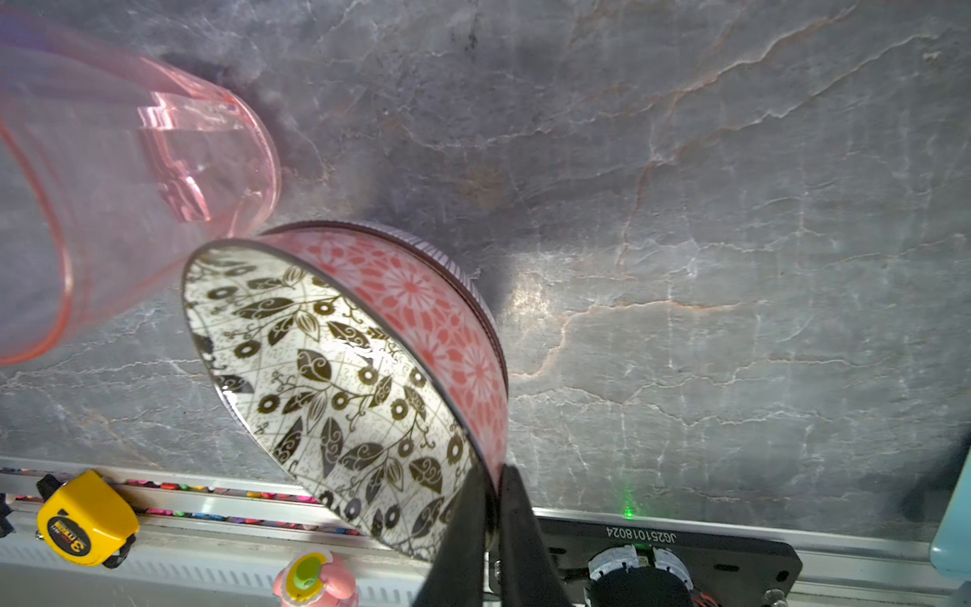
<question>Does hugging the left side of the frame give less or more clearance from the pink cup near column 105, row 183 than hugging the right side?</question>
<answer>less</answer>
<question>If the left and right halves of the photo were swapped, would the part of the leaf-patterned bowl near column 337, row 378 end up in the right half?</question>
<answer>yes</answer>
